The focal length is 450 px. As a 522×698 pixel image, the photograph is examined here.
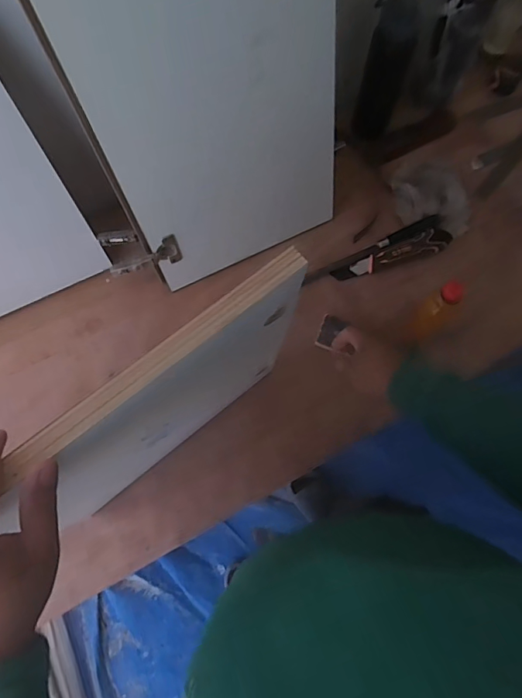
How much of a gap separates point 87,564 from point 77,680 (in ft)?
2.587

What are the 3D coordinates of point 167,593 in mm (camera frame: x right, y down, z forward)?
(-268, 703, 1304)

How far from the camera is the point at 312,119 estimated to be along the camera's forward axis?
2.319 ft

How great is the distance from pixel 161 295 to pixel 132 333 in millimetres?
91

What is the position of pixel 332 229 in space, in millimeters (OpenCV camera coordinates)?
(142, -235, 895)

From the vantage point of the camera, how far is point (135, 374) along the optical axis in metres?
0.335

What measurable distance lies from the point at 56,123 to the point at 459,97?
907mm

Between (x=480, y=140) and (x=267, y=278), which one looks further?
(x=480, y=140)

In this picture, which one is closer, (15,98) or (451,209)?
(15,98)

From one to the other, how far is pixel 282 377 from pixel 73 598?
1.607 ft

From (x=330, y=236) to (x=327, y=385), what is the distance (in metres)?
0.297

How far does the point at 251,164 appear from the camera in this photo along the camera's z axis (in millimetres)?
746

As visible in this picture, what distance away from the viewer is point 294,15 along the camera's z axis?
58.4 cm

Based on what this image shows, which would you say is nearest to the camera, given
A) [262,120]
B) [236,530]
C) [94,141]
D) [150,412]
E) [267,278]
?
[267,278]

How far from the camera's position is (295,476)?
2.612 ft

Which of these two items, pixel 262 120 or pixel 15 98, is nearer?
pixel 15 98

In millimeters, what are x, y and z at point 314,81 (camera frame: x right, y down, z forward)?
(77, -389, 659)

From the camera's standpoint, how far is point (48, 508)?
0.307m

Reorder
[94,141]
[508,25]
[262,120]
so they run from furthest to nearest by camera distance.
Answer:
[508,25] > [262,120] > [94,141]

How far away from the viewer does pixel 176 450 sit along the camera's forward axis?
78.4 centimetres

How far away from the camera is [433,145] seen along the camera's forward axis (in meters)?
0.958

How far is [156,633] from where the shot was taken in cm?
127.3

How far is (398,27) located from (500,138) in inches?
13.34
